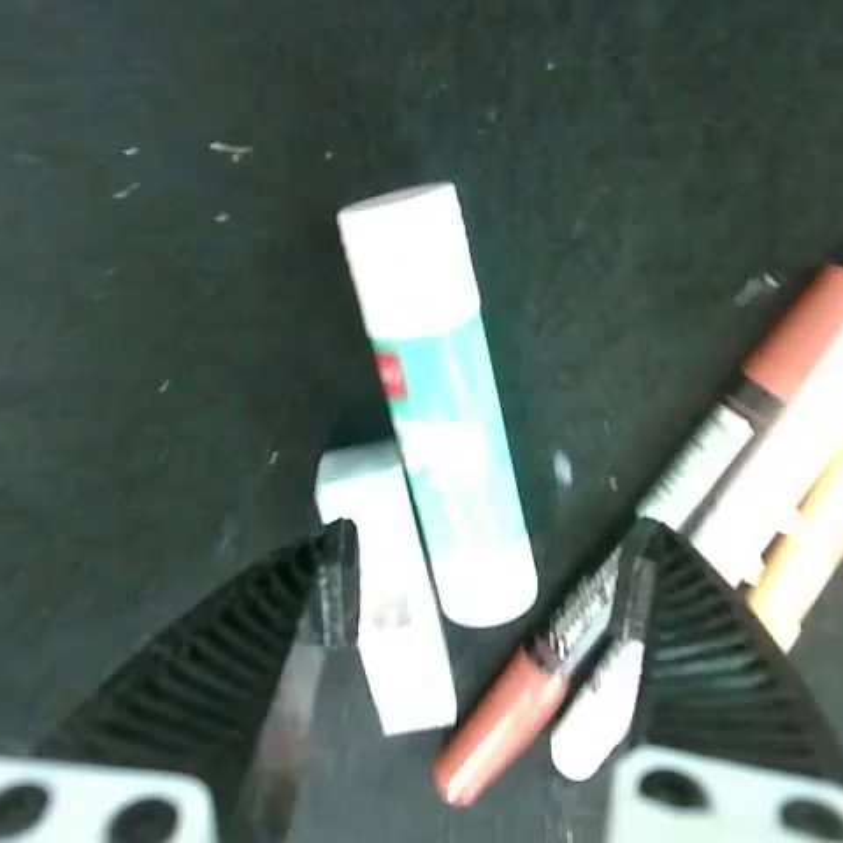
Q: Please estimate the real-world length of the teal glue stick, taking its longest visible dimension. Answer in centimeters. Digits only.
A: 8.6
Q: Does the teal glue stick measure less than 1 cm from side to side?
A: no
